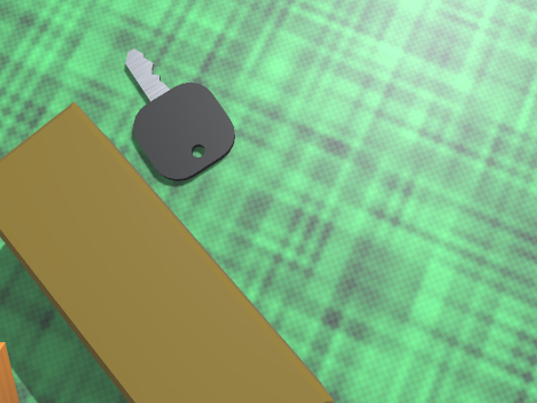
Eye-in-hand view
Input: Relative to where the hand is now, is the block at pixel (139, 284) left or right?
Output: left
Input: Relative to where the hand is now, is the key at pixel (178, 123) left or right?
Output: left
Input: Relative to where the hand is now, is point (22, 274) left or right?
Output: left
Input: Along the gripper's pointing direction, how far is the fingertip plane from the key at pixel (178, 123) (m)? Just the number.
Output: 0.07
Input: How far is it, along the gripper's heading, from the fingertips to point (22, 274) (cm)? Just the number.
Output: 5
